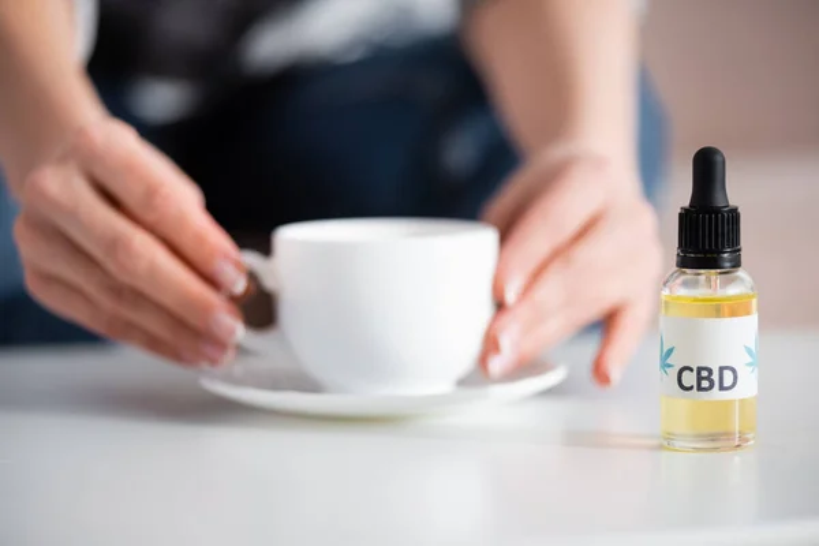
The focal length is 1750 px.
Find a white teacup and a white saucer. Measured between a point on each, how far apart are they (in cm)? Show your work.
White teacup: pixel (382, 300), depth ≈ 65.3 cm
White saucer: pixel (313, 401), depth ≈ 65.7 cm
Difference in the image plane ≈ 4.6 cm
Depth difference = 65.7 − 65.3 = 0.4 cm
Total distance = √(difference in the image plane² + depth difference²) = √(4.6² + 0.4²) = 4.6 cm
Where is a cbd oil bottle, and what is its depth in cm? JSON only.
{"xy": [709, 325], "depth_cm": 61.3}
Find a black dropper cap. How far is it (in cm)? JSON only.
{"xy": [709, 219], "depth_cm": 60.7}
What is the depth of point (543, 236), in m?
0.700
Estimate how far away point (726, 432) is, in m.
0.625
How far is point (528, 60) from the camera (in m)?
0.951
